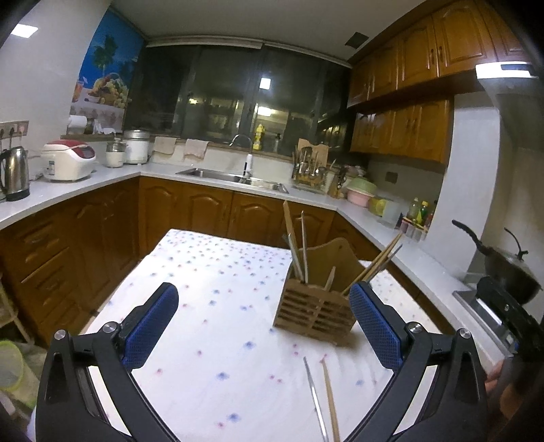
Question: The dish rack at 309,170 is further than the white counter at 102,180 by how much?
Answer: About 0.75 meters.

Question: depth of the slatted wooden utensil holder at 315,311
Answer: Depth: 0.33 meters.

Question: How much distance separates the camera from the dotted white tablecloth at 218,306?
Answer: The camera is 0.38 meters from the dotted white tablecloth at 218,306.

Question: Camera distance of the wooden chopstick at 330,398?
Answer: It's 0.22 meters away.

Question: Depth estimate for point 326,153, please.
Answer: 1.70 meters or so.

